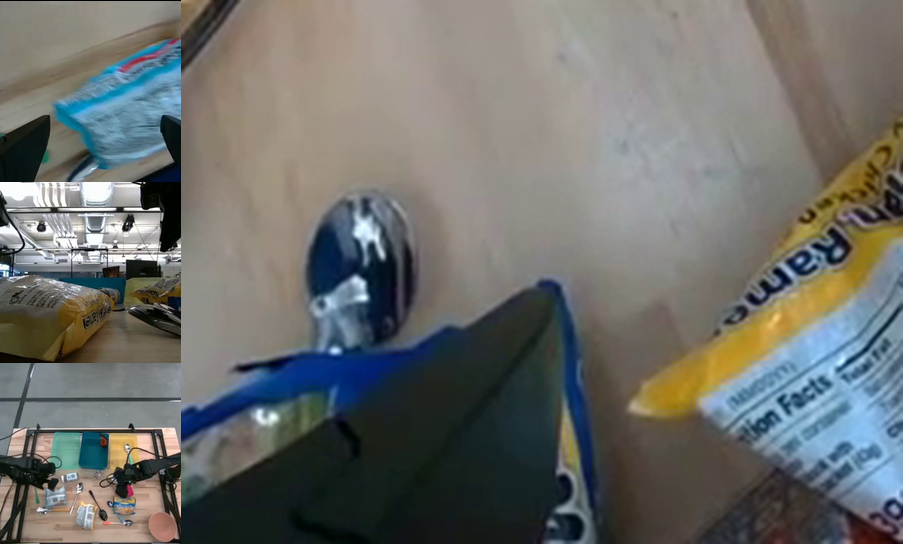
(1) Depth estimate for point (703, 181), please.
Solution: 225 mm
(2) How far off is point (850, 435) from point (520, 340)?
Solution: 98 mm
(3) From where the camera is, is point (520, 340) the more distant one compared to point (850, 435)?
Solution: no
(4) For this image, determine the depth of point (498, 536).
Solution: 82 mm
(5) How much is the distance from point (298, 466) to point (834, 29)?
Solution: 177 mm
